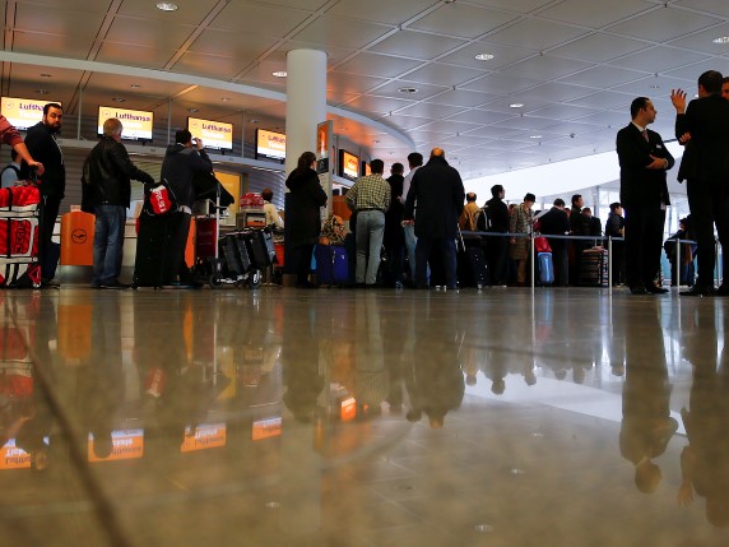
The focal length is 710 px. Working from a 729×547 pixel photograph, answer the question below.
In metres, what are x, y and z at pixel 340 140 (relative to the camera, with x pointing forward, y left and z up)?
(16.50, 0.55, 3.07)

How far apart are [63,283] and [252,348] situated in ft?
28.5

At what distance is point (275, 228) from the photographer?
9.97m

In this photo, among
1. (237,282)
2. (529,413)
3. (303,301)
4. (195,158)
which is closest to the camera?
(529,413)

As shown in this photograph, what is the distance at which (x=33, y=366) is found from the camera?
2.78ft

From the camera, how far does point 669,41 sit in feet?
34.7

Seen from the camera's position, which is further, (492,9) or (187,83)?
(187,83)

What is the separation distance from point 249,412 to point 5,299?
311 centimetres

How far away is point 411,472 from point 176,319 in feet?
5.68

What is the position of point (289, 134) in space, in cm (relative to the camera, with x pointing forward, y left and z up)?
(1089, 115, 213)

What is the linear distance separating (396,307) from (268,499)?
2756mm

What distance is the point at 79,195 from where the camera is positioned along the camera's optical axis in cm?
1427

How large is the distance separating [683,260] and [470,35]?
5076 mm

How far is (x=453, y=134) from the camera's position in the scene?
55.8 feet

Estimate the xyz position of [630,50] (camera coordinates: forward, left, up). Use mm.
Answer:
(10969, -3956, 3335)

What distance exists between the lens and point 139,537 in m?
0.27

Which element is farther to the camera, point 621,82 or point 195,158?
point 621,82

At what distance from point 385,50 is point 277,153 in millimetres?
4462

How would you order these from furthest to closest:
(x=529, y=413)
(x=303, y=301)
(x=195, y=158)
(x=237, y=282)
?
(x=237, y=282) > (x=195, y=158) > (x=303, y=301) > (x=529, y=413)

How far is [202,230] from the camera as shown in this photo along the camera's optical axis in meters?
7.32

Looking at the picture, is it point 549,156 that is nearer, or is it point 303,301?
point 303,301

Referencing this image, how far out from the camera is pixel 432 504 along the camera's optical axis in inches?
13.1

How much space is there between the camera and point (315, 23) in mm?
9758
